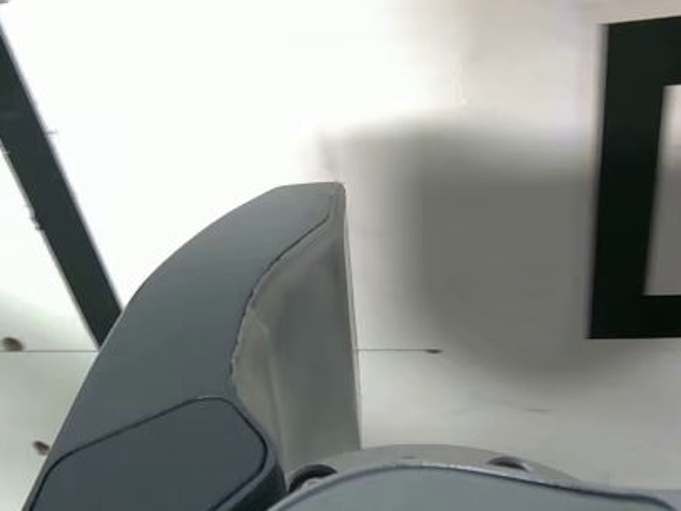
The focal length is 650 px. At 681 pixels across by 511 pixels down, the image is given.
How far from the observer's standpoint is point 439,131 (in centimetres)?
19.1

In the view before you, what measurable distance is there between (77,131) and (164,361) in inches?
6.06

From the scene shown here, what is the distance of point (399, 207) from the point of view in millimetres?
207

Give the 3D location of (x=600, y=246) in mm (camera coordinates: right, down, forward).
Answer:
(81, -3, 203)

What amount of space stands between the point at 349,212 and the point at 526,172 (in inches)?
2.22

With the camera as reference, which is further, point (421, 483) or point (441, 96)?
point (441, 96)

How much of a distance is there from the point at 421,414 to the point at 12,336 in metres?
0.172

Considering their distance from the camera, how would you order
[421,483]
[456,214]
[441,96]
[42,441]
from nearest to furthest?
[421,483]
[441,96]
[456,214]
[42,441]

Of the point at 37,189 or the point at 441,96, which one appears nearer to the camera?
the point at 441,96

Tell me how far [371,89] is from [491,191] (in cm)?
4.8

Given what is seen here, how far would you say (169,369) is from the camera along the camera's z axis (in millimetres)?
80

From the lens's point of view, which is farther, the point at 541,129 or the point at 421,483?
the point at 541,129

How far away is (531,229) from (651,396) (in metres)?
0.084

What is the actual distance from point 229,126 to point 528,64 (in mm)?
90

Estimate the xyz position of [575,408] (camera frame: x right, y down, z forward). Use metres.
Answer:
(0.087, 0.057, 0.243)

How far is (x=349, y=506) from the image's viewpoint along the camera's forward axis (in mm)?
59

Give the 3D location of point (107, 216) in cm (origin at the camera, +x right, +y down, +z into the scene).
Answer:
(-8.2, -1.4, 22.8)

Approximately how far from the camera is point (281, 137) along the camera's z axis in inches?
7.88

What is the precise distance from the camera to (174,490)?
0.216ft

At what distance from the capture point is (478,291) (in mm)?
220

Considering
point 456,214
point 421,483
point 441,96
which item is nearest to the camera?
point 421,483

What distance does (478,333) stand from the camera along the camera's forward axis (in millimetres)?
230

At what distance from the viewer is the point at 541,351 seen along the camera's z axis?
0.756 ft
